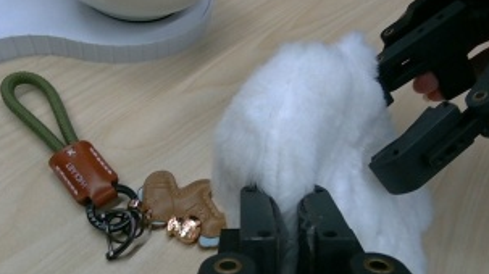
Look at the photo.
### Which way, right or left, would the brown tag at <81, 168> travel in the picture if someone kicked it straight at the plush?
right

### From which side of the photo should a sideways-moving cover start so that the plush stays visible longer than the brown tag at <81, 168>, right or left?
left

